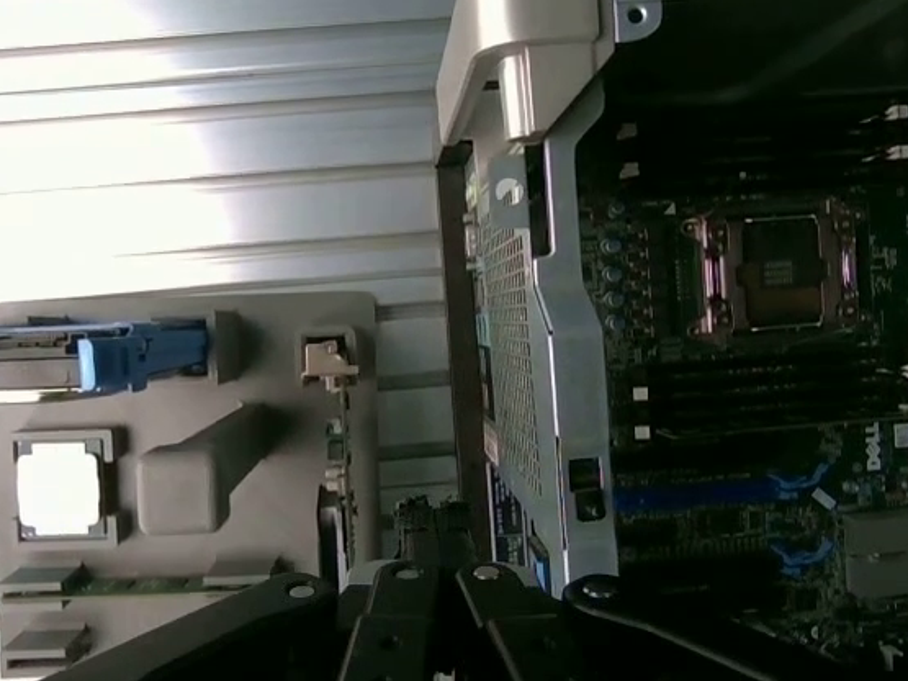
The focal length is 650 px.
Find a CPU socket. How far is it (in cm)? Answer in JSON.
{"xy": [779, 272], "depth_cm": 34.4}
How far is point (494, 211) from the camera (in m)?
0.210
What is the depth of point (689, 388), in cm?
34.6
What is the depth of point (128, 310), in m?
0.360
